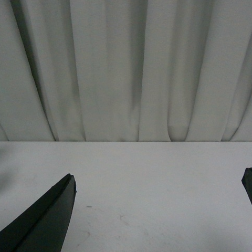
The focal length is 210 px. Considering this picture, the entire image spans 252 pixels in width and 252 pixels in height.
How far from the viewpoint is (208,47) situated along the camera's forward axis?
40.1 cm

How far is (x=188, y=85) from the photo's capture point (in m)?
0.467

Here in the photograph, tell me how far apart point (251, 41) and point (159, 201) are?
0.368 meters

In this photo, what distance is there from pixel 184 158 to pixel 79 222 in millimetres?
282

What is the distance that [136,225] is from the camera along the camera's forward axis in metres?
0.360

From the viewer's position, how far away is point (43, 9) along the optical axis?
39.1cm

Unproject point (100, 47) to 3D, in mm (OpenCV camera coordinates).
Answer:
(-50, -154, 413)

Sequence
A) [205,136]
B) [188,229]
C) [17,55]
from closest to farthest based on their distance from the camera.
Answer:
[188,229], [17,55], [205,136]

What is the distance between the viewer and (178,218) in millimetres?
368

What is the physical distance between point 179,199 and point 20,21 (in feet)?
1.541

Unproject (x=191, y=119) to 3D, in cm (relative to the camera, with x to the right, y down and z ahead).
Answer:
(16.1, -1.7, 51.0)

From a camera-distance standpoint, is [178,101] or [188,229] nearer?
[188,229]

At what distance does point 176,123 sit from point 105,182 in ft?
0.748

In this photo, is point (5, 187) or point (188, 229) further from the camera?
point (5, 187)

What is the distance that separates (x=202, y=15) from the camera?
1.282 feet

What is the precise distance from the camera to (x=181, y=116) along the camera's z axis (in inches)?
20.19

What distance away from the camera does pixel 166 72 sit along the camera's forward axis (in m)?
0.433
